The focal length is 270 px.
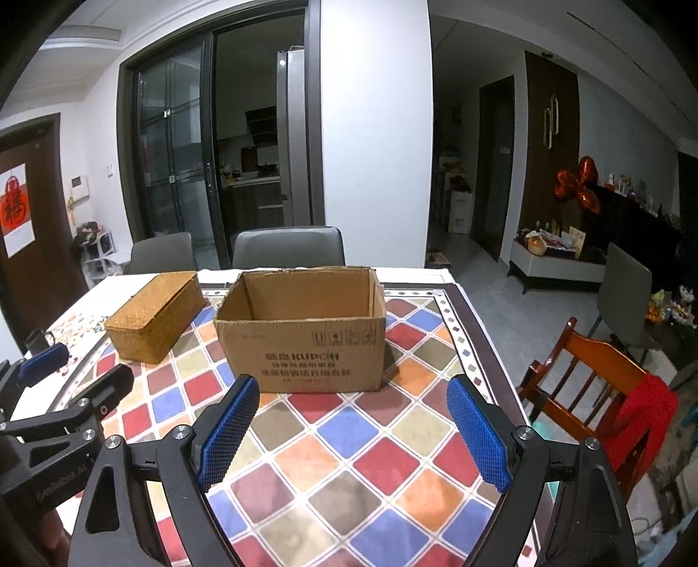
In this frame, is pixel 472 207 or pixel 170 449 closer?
pixel 170 449

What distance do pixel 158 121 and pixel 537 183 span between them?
3105 mm

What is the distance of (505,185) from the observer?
2320mm

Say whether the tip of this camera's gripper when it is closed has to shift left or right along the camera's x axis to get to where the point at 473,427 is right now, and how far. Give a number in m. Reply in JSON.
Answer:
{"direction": "right", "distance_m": 0.043}

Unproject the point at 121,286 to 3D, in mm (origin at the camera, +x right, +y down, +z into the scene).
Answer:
(-903, -54, 761)

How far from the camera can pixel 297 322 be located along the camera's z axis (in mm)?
324

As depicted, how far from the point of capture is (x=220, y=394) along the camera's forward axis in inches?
15.55

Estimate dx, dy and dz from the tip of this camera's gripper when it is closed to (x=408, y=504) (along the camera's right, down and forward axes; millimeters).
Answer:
(65, 207, 120)

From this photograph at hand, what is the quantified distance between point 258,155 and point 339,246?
3361mm

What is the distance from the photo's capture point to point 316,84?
42.07 inches

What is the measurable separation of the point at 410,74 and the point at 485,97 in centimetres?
221.2

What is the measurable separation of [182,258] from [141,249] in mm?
239

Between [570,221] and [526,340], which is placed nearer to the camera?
[526,340]

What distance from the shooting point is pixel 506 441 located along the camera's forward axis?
0.066 meters

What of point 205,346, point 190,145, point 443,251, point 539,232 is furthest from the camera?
point 443,251

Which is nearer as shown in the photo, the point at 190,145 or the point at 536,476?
the point at 536,476

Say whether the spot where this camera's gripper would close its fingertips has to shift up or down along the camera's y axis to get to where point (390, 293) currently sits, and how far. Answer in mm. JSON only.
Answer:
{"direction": "up", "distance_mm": 53}

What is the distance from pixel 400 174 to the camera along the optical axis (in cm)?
132.3

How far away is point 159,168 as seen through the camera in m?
1.378

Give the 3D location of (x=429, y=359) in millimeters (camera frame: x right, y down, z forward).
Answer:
(139, 107, 468)

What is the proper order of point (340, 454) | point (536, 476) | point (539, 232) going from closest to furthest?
1. point (536, 476)
2. point (340, 454)
3. point (539, 232)

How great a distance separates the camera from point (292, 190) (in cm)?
157.9

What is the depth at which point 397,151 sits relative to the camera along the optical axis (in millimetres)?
1256

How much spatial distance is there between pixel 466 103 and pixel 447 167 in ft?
3.422

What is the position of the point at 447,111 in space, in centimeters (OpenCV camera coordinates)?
(140.4, -280.0, 308.5)

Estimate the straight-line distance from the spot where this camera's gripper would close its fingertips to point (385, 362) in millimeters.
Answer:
349

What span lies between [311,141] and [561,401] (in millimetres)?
1995
